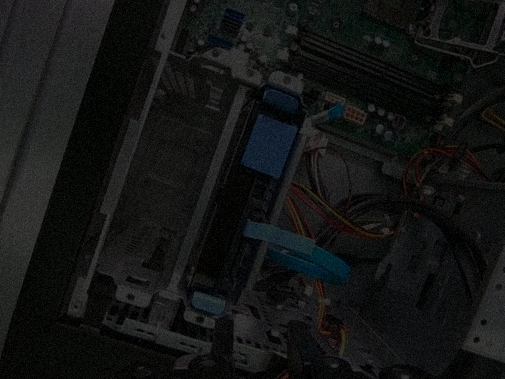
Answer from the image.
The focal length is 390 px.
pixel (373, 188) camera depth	35.4 centimeters.
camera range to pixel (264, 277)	28.3 centimeters.
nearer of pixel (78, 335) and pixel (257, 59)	Pixel (78, 335).
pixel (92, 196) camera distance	16.1 centimeters.
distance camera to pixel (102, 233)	16.9 centimeters.
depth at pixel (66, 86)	31.9 centimeters.
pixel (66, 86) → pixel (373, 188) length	28.4 centimeters.
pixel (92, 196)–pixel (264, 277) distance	15.7 centimeters.
